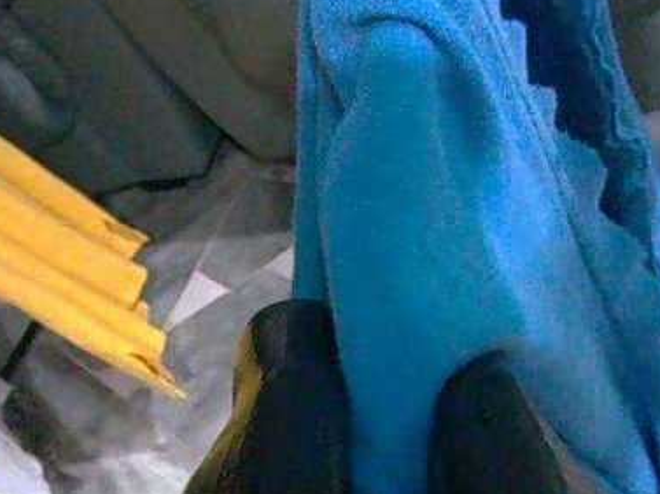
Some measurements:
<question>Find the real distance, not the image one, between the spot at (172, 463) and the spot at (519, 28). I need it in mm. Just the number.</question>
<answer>976</answer>
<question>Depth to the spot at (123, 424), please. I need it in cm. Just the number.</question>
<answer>109</answer>
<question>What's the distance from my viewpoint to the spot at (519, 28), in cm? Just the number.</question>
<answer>13</answer>
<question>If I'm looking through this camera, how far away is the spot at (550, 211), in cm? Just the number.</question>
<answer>12</answer>
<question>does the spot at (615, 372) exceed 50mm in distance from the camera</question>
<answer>yep</answer>
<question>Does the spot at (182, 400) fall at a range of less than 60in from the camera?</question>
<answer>yep</answer>
